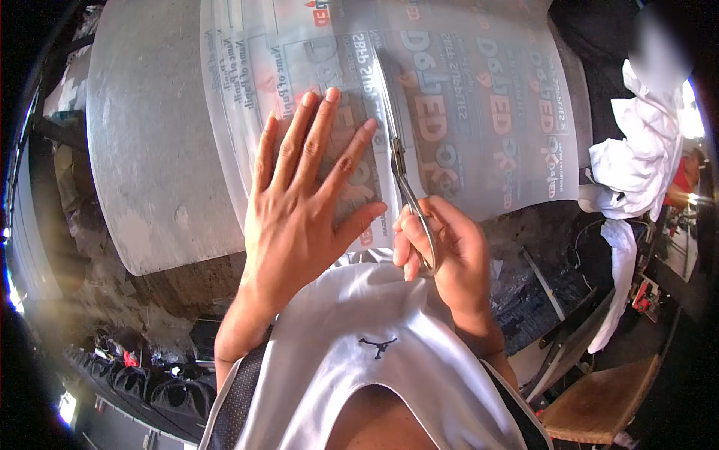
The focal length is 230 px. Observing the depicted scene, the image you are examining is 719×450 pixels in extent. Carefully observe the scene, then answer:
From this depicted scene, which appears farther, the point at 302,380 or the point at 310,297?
the point at 310,297

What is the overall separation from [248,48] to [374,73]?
0.424ft

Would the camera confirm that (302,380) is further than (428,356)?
No

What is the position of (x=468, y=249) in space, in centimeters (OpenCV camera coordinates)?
(9.9, 2.7, 19.5)

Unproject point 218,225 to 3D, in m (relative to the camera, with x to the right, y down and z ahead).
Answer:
(-0.156, 0.006, 0.220)

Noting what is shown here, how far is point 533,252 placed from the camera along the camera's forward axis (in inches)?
51.37

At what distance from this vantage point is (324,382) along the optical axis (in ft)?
0.721

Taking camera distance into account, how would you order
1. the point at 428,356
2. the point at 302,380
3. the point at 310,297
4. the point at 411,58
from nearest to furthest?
the point at 411,58
the point at 302,380
the point at 428,356
the point at 310,297

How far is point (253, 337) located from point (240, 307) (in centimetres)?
6.4

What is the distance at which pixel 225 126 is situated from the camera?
7.34 inches

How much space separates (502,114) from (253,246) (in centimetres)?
31.3

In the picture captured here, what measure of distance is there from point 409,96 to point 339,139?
83 mm

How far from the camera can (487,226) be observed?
1.140m

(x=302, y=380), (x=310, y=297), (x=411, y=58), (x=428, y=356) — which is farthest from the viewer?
(x=310, y=297)

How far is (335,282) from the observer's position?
0.382 metres

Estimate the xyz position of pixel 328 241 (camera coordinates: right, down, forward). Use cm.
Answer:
(-3.1, 2.0, 21.8)

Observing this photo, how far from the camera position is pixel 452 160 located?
0.763ft

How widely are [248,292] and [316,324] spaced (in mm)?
148

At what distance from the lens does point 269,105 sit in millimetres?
187

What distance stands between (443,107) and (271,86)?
0.174 m

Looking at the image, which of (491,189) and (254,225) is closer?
(254,225)

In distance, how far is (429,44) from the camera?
184mm

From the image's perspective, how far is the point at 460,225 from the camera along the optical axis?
200 millimetres
